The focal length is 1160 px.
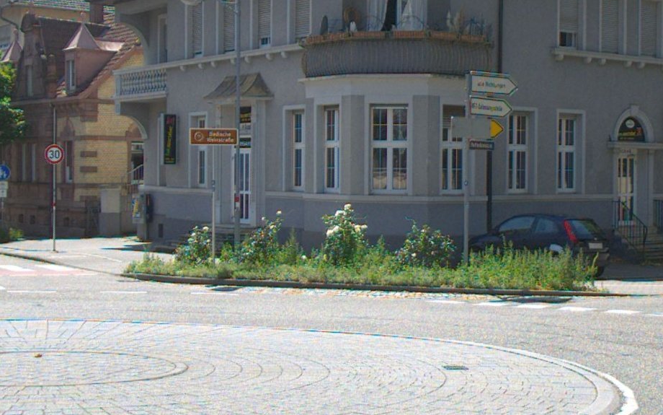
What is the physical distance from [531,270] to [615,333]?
24.7 feet

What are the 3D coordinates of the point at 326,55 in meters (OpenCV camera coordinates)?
(-0.12, -3.79, 30.43)

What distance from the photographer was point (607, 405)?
28.3 ft

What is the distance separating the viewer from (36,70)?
52.2 meters

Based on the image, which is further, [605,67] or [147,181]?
[147,181]

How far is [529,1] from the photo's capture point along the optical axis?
106 ft

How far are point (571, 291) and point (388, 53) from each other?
10.2m

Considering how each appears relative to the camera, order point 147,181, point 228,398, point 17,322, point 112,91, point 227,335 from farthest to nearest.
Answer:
1. point 112,91
2. point 147,181
3. point 17,322
4. point 227,335
5. point 228,398

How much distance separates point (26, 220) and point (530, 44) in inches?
1132

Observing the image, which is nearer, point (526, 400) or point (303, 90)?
point (526, 400)

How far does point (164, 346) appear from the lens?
40.6 feet

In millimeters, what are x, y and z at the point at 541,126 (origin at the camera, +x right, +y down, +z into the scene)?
(5956, -2185, 32671)

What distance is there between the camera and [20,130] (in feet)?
168

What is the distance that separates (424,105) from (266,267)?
8355 mm

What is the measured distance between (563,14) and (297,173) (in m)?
8.88

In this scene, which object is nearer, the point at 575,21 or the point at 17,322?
the point at 17,322

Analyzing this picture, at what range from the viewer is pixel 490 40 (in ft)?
100

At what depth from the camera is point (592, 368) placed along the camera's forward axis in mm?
11121

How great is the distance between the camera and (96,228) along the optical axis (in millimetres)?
48413

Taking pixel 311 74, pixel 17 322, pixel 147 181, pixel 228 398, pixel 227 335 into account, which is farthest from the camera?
pixel 147 181

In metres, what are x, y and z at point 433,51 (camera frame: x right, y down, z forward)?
(2.57, -3.75, 29.24)

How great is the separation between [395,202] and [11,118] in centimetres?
2619

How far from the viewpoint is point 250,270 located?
22.4m
